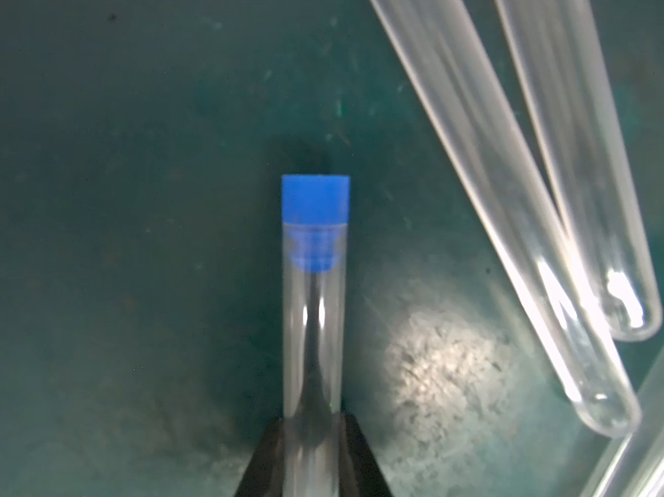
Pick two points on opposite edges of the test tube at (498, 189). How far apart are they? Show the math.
Real size ≈ 1.7 cm
Endpoints: (472, 203), (537, 170)
Size in pixels = sqrt((537 - 472)^2 + (203 - 170)^2) = 73 px
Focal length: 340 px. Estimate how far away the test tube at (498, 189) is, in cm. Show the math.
Distance from the camera = focal length * real size / size in pixels = 340 * 1.7 / 73 = 7.9 cm
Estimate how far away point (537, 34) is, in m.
0.076
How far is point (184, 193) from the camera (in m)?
0.082
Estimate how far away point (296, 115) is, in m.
0.079
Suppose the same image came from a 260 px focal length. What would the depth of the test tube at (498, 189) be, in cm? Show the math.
Distance from the camera = focal length * real size / size in pixels = 260 * 1.7 / 73 = 6.1 cm
